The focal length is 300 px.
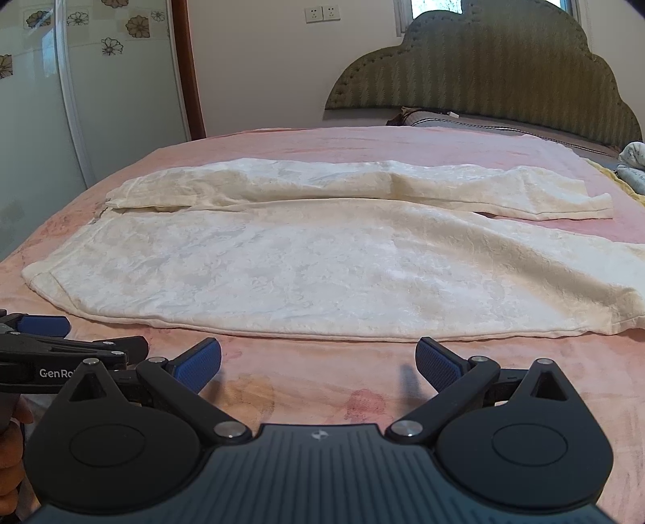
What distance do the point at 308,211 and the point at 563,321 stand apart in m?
0.251

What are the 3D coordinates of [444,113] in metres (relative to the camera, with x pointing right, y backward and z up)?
(0.616, -1.281, 0.805)

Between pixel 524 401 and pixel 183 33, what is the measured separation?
6.785ft

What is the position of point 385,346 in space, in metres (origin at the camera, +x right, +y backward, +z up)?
(0.039, -0.178, -0.045)

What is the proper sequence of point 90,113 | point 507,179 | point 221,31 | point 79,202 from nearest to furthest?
1. point 507,179
2. point 79,202
3. point 90,113
4. point 221,31

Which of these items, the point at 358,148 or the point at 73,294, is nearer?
the point at 73,294

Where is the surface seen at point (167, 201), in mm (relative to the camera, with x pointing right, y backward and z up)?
(-201, -348, 94)

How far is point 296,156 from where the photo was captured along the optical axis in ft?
1.631

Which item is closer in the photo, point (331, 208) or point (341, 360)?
point (341, 360)

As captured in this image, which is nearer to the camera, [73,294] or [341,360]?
[341,360]

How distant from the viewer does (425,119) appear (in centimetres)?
109.8

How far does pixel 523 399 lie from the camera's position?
60 mm

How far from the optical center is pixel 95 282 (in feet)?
0.754

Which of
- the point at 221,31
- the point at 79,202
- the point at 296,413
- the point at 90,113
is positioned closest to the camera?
the point at 296,413

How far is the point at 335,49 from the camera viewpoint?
1.253 metres

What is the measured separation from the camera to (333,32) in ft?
3.937

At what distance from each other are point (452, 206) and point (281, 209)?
0.179 m

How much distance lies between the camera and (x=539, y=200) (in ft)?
0.989

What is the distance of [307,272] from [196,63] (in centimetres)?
186.4

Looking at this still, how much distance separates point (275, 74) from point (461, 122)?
1.012 metres

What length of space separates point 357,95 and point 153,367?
158.6 cm

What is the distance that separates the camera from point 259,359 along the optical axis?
176 mm

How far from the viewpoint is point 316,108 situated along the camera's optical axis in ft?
4.808
